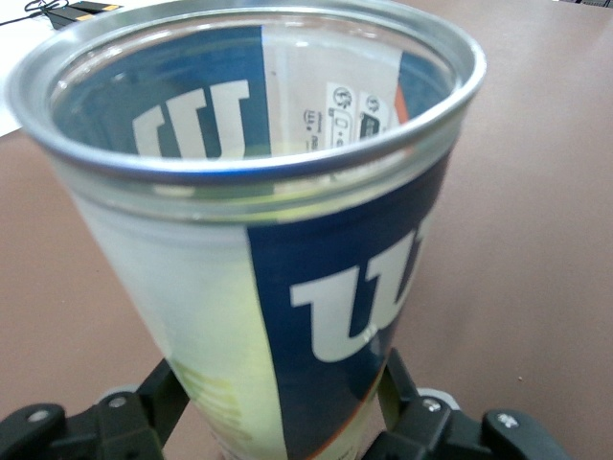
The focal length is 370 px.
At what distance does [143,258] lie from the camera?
0.227ft

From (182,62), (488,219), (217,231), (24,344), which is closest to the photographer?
(217,231)

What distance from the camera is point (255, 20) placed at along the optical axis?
0.416 ft

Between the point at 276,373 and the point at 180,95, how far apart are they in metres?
0.10

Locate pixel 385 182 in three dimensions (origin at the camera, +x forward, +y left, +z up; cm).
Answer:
(6.4, -1.3, 0.9)

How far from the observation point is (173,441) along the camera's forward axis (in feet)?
0.68

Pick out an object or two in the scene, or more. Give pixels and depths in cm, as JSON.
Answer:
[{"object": "can", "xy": [279, 249], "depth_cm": 6.4}]

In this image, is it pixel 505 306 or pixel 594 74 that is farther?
pixel 594 74

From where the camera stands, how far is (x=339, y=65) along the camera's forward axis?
0.13m

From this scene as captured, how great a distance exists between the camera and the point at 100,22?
0.10 metres

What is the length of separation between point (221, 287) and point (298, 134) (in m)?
0.09

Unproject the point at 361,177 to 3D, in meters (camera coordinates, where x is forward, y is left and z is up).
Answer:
(0.062, -0.009, 0.009)

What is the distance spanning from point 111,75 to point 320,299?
3.38 inches

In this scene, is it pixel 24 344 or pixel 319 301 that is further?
pixel 24 344

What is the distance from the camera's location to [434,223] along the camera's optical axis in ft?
1.11

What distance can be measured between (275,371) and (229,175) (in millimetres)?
51

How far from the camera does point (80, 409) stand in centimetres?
21.8

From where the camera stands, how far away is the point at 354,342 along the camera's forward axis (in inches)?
3.50
